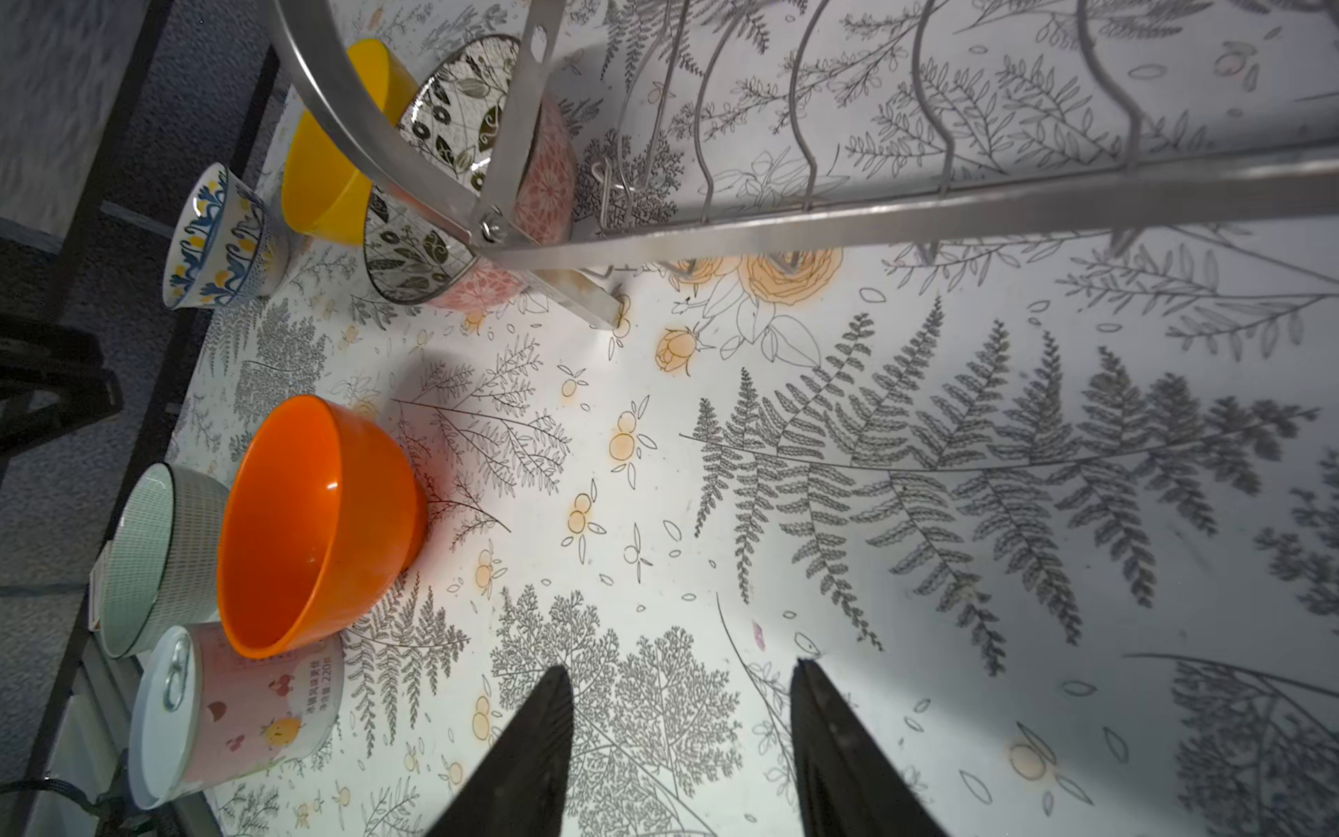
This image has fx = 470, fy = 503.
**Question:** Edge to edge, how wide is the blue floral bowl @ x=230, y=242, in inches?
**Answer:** 3.7 in

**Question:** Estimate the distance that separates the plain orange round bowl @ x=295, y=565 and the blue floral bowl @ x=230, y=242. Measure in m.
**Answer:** 0.273 m

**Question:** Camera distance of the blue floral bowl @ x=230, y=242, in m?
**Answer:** 0.363 m

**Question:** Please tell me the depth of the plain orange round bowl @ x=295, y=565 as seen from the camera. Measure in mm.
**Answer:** 248 mm

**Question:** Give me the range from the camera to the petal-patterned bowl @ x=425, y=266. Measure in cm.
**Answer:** 24.0 cm

